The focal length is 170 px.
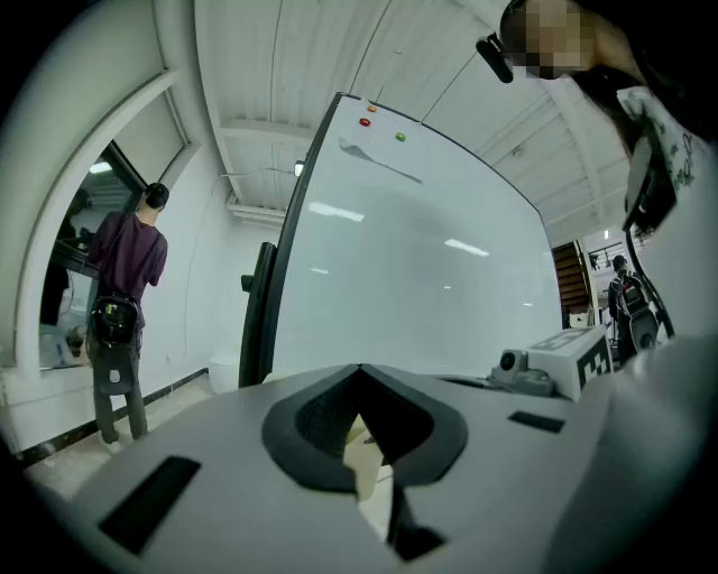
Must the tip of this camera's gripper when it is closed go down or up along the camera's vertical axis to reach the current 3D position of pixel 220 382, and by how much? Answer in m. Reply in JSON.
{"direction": "down", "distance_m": 1.116}

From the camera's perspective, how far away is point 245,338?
0.17 metres

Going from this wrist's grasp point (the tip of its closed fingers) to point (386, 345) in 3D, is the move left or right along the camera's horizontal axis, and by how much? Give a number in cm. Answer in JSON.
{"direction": "right", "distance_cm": 3.2}

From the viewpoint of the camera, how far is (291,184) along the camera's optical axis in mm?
1904

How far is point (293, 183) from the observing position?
74.63 inches

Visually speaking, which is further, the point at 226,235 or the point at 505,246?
the point at 226,235

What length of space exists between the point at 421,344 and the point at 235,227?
289.2 cm

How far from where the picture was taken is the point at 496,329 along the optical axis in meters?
0.33

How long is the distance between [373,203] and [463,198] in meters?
0.28

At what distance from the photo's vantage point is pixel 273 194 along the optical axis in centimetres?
204.6

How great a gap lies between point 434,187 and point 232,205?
2.57 meters

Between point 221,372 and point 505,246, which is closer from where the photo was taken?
point 505,246

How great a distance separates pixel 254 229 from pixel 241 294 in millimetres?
1000

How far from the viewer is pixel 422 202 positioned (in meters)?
0.32

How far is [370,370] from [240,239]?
2801 mm

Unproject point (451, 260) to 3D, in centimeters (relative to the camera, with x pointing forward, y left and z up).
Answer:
(31.1, -18.3, 4.9)

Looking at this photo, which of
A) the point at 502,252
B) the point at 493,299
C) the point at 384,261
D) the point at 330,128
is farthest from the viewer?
the point at 502,252

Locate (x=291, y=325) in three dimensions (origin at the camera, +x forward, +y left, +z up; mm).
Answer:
(205, 87, -52)

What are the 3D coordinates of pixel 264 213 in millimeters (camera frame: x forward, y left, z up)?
(2065, 1319, 994)

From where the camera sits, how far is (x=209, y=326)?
70.80 inches

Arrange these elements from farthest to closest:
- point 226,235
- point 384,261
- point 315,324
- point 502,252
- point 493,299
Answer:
point 226,235, point 502,252, point 493,299, point 384,261, point 315,324

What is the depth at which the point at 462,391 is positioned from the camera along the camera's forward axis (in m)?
0.07

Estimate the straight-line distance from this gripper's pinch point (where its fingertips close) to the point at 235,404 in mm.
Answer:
83

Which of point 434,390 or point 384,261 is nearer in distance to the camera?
point 434,390

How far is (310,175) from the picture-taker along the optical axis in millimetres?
250

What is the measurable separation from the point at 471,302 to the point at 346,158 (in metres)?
0.38

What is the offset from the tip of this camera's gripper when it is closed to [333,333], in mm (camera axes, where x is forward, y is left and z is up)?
(111, 43, -12)
